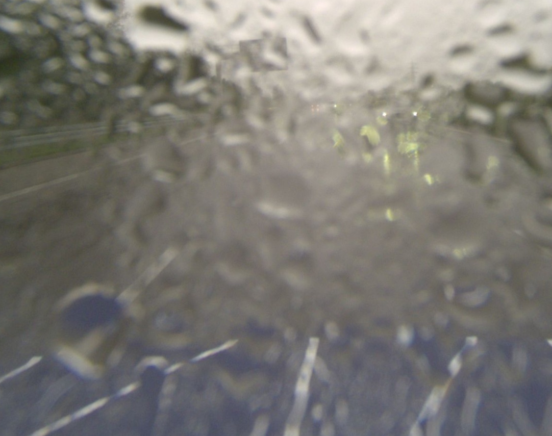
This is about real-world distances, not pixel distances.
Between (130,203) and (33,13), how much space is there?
30.9 metres

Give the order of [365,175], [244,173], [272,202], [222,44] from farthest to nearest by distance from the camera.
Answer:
[222,44]
[244,173]
[365,175]
[272,202]

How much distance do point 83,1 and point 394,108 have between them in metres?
28.3

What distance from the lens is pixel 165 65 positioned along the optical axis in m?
64.8

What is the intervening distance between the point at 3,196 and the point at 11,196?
0.18 meters

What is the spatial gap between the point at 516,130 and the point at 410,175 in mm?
9281

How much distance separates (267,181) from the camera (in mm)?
9504

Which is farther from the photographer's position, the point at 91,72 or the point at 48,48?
the point at 48,48

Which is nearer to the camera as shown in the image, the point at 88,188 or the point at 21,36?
the point at 88,188

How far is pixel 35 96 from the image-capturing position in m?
31.1

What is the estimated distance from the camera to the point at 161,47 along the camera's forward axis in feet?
207

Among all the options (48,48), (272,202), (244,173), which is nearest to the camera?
(272,202)

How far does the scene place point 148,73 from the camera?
5283 centimetres

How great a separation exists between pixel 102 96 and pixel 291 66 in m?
20.6

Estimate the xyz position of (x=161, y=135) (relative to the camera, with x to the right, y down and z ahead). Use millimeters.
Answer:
(-5780, -4313, 24106)

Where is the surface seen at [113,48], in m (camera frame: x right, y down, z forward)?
(-13.78, -14.34, 38.61)

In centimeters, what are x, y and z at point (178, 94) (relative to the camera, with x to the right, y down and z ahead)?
(-1370, -1765, 6518)

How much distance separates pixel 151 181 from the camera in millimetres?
10385

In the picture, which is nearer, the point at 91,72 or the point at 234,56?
the point at 91,72

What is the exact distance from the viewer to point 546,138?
1425 cm

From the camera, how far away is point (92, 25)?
1713 inches

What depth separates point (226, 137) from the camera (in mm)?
21813

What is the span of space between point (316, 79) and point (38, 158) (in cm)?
1431
